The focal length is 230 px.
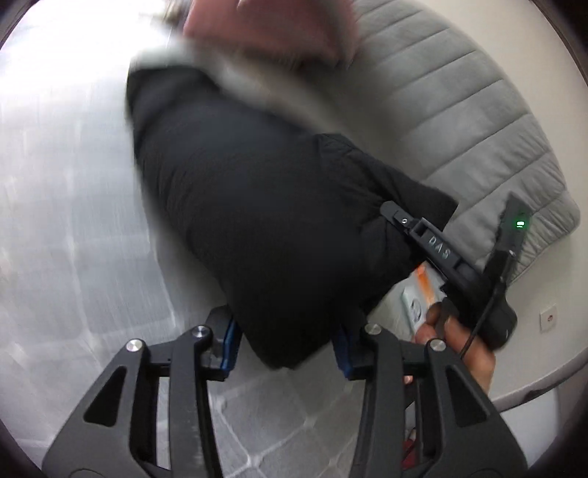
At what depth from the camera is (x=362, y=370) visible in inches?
2.54

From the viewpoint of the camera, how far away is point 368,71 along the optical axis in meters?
0.61

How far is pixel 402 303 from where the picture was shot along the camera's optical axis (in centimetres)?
42.2

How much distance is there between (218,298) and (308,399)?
159mm

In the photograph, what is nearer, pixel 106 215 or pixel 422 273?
pixel 106 215

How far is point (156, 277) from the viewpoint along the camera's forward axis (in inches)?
7.00

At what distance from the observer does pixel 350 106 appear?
660mm

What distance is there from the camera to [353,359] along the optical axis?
6.7 centimetres

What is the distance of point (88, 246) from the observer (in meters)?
0.14

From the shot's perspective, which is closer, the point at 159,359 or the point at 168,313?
the point at 159,359

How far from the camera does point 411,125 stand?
0.56 m

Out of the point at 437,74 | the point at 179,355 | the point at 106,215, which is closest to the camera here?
the point at 179,355

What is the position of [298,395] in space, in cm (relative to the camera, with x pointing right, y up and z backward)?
(1.7, -18.1, -20.6)

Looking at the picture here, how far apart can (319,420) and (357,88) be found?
874 mm

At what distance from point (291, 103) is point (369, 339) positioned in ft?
2.20

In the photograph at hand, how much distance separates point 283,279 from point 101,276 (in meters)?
0.16

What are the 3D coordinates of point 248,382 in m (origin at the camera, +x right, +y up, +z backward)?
(-0.033, -0.144, -0.184)
